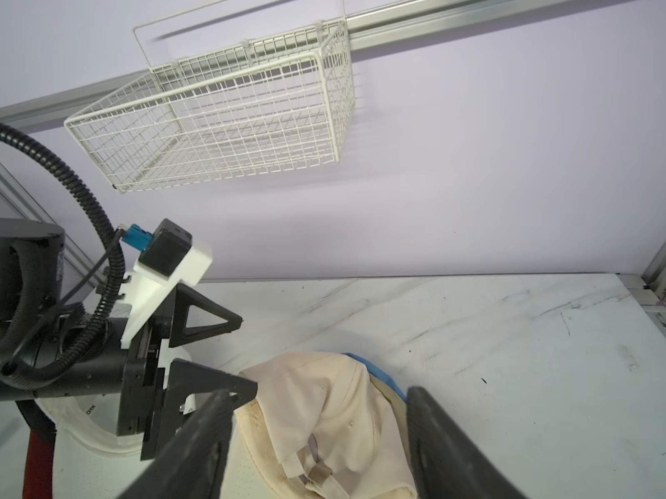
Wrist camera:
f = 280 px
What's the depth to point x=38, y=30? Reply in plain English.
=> That's 0.353 m.
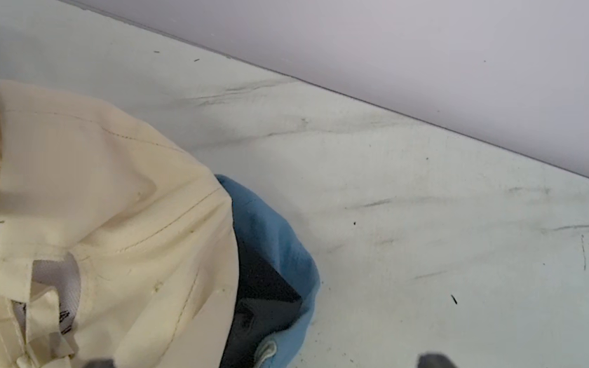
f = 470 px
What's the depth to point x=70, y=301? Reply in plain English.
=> That's 0.273 m.
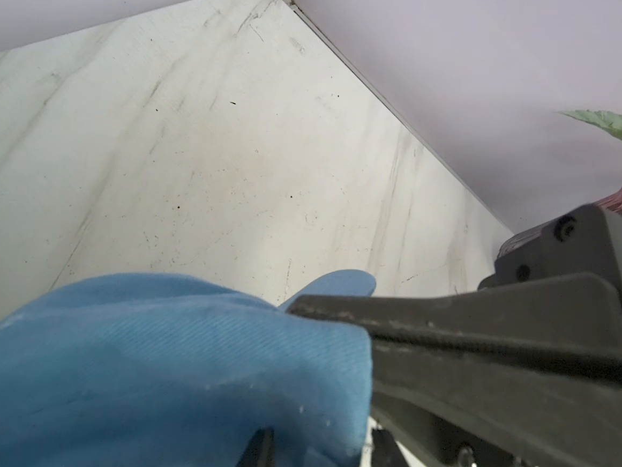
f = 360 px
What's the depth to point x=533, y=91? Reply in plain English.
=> That's 0.531 m.
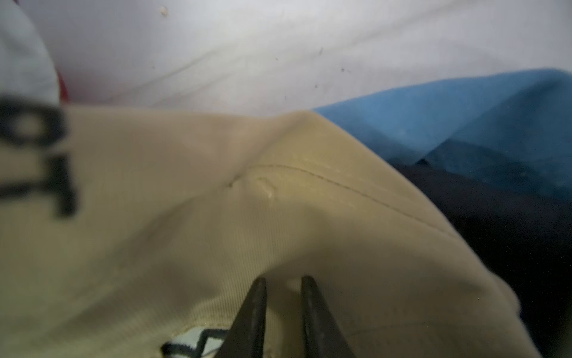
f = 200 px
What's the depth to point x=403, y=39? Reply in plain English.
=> That's 0.121 m.
